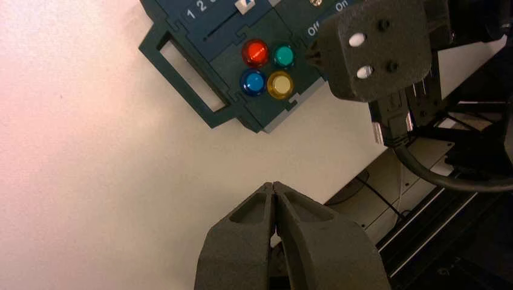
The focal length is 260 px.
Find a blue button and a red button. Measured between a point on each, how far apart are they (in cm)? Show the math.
Blue button: at (253, 78), depth ~ 30.1 cm
Red button: at (255, 51), depth ~ 29.5 cm
Offset across the image ~ 2.9 cm
Depth offset = 30.1 - 29.5 = 0.6 cm
Distance = sqrt(offset across the image**2 + depth offset**2) = sqrt(2.9**2 + 0.6**2) = 3.0 cm
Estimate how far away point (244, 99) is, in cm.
31.2
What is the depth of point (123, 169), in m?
0.376
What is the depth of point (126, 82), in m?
0.357
